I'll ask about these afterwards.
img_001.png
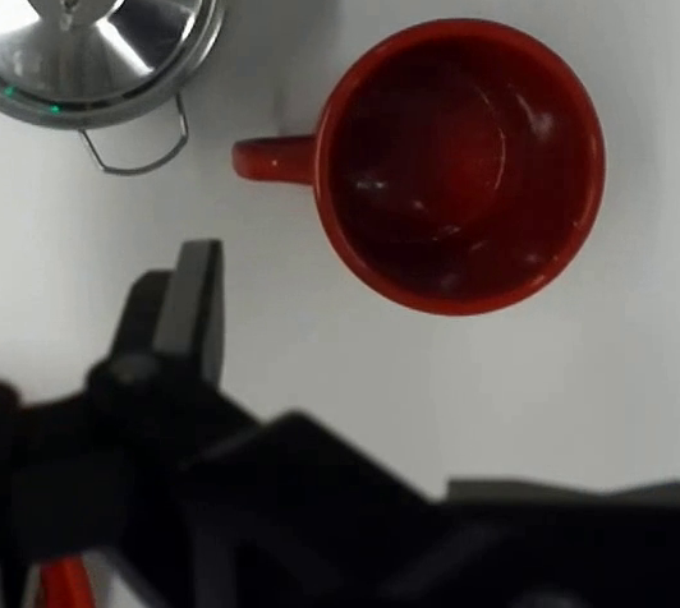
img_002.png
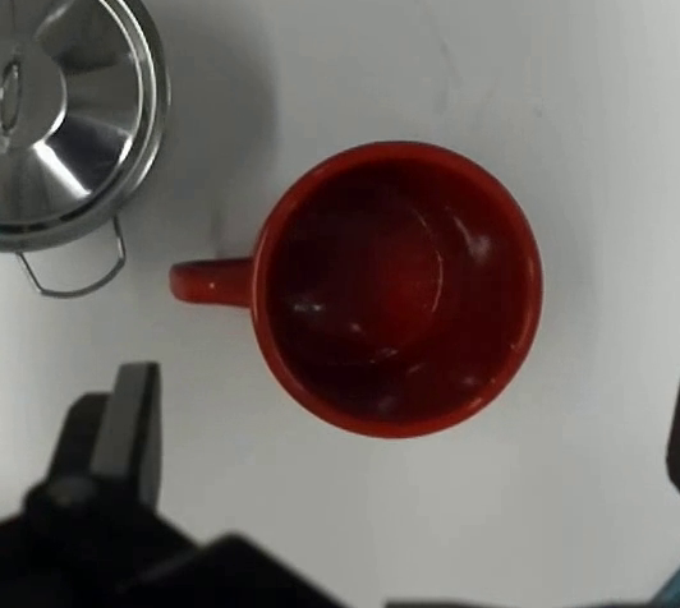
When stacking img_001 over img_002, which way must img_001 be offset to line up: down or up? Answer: down
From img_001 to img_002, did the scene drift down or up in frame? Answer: down
